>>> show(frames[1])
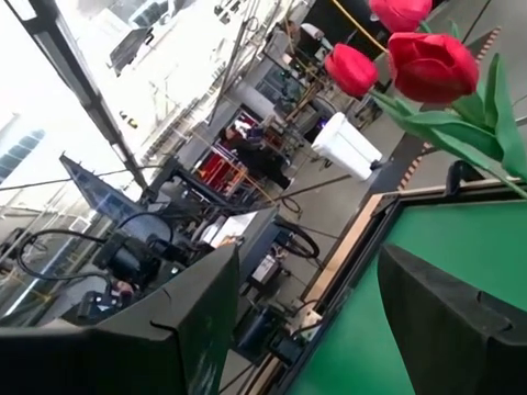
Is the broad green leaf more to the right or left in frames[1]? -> right
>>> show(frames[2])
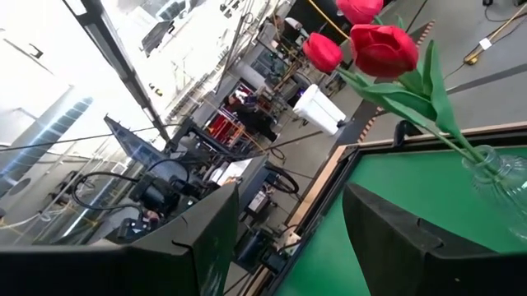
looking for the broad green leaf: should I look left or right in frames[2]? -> right
